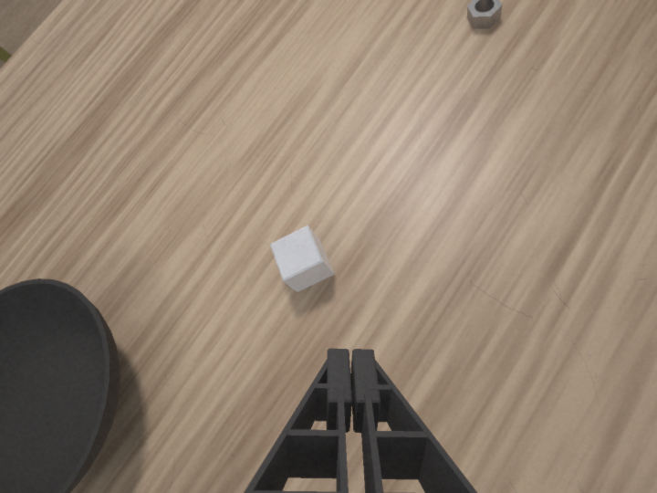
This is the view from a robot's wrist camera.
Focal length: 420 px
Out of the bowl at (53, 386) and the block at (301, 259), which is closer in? the block
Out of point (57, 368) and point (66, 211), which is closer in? point (57, 368)
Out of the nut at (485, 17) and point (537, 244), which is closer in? point (537, 244)
